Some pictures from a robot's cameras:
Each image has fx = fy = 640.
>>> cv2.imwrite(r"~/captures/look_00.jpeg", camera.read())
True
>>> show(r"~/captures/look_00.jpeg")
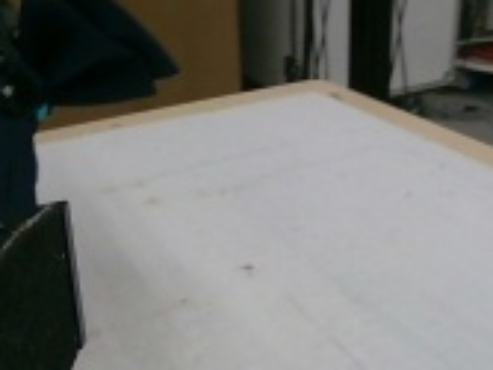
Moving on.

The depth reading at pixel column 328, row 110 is 67.9 centimeters.
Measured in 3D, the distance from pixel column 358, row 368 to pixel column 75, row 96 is 19.0 centimeters.
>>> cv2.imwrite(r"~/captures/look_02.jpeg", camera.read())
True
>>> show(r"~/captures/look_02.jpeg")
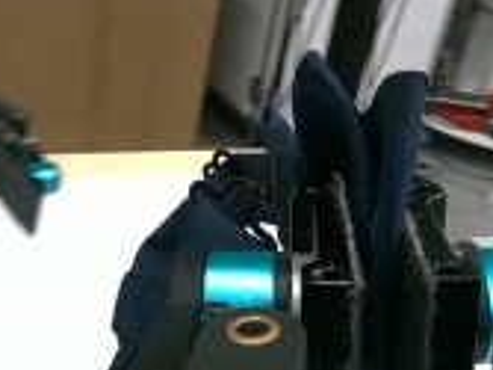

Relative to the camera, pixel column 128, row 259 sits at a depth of 53.3 centimeters.
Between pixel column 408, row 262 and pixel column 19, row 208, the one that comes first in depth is pixel column 408, row 262.
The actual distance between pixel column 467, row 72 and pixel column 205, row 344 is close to 322.7 centimeters.
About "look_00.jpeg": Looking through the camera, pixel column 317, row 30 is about 142.5 centimeters away.
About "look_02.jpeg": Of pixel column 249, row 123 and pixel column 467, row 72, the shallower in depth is pixel column 249, row 123.
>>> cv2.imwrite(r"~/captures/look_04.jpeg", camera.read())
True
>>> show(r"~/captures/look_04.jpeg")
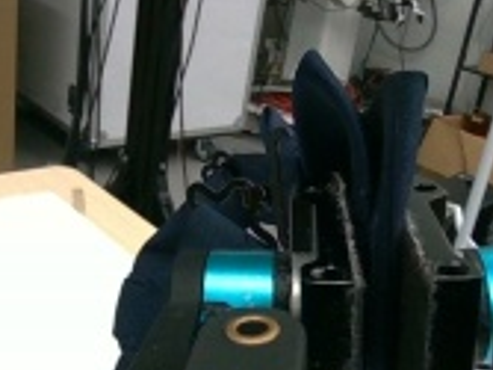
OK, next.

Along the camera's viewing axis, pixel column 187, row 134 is 261.4 centimeters out.
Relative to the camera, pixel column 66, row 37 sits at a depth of 228.0 centimeters.
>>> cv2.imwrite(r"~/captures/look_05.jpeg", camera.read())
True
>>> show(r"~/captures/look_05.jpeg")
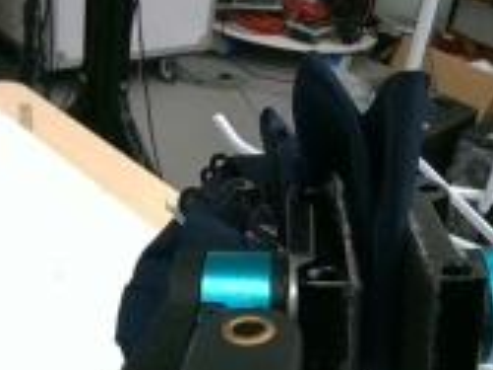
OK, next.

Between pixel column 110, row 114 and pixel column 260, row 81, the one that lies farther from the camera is pixel column 260, row 81.
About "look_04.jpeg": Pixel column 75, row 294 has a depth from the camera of 54.1 centimeters.
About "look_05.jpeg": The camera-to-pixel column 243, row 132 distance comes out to 228.6 centimeters.
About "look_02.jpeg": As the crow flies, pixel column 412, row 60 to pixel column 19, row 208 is 244.2 centimeters.
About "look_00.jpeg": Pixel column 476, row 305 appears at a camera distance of 35.3 centimeters.
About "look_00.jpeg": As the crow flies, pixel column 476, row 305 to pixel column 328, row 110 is 35.9 centimeters.
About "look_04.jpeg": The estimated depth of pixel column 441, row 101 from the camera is 340.7 centimeters.
